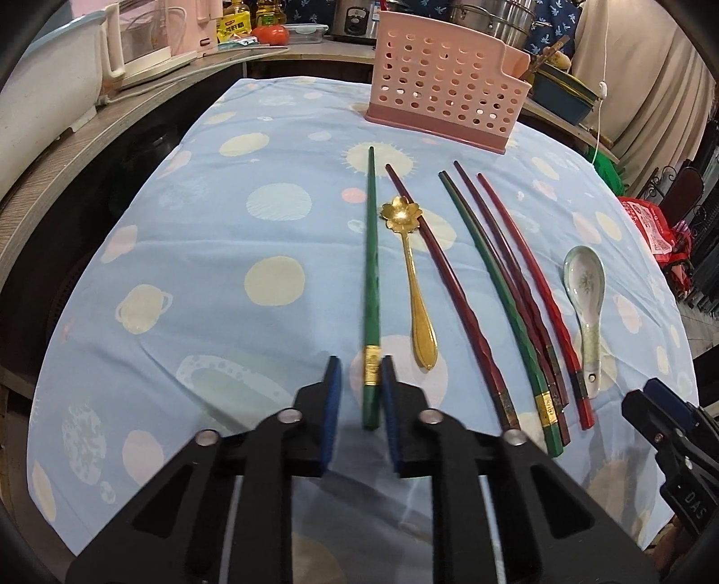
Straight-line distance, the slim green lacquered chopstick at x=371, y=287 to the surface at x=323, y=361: 5.0 cm.
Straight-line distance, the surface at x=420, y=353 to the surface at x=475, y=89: 29.3 cm.
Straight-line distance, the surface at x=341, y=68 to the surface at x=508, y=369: 70.8 cm.
